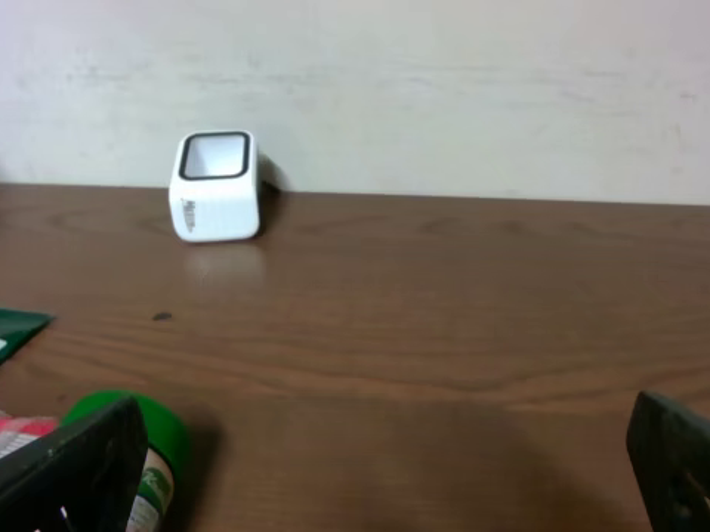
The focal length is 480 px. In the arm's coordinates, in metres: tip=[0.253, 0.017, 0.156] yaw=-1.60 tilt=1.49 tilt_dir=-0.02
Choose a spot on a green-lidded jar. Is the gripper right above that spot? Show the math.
Green-lidded jar: pixel (169, 438)
Spot straight below the gripper: below the picture
Gap right in the picture ≈ -0.110 m
Gap up in the picture ≈ 0.098 m
Picture right, in the arm's axes = (cos(yaw), sin(yaw)) = (cos(-1.60), sin(-1.60)) = (-0.029, -1.000)
Picture up, in the arm's axes = (-sin(yaw), cos(yaw)) = (1.000, -0.029)
Move = gap right × picture right + gap up × picture up = -0.110 × (-0.029, -1.000) + 0.098 × (1.000, -0.029) = (0.101, 0.107) m
Goal = tip + move = (0.253, 0.017) + (0.101, 0.107) = (0.354, 0.124) m
Length of the move = √(0.101² + 0.107²) = 0.147 m
Lined up (within 0.02 m)? 0.147 ≥ 0.02, so no
